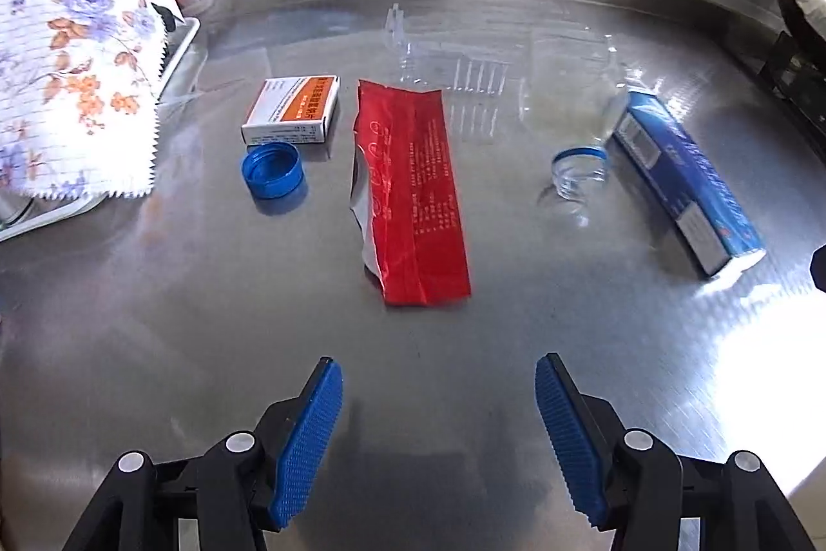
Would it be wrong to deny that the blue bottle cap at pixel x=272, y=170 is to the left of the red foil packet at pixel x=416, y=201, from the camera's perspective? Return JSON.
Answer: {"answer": "yes"}
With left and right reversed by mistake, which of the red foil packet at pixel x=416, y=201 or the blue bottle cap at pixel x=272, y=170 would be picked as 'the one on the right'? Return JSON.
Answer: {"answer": "the blue bottle cap"}
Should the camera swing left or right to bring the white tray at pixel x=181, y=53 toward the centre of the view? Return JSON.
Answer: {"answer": "left"}
